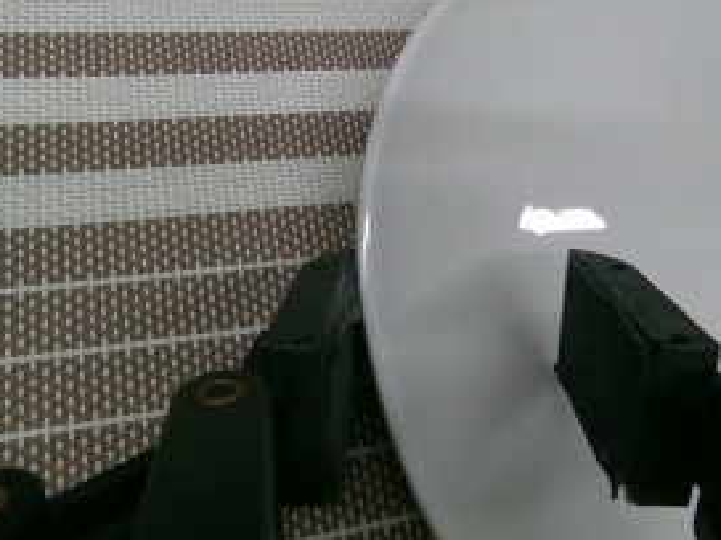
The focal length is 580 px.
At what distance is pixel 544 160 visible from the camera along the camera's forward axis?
0.119 m

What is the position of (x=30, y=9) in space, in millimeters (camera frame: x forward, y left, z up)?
(128, 69, 55)

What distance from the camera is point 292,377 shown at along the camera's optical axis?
73 millimetres

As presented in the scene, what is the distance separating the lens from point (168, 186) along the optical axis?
0.119m

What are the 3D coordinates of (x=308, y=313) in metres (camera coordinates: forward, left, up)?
(0.080, 0.007, -0.006)

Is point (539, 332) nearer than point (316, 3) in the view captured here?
Yes

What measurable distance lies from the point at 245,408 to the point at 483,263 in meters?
0.053

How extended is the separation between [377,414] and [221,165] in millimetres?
62

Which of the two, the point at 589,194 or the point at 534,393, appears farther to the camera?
the point at 589,194

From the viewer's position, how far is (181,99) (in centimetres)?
12.6

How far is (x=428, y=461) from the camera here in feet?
0.288

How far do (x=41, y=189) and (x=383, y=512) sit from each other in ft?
0.287

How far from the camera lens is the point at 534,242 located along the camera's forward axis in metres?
0.111

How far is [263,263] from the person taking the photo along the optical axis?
0.116 m

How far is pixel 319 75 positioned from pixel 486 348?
0.075 meters

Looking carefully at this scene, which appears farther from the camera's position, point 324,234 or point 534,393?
point 324,234

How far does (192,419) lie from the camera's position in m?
0.066

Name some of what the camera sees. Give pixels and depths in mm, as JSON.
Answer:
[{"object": "plate", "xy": [677, 123], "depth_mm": 136}, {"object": "placemat", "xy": [54, 152], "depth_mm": 118}]
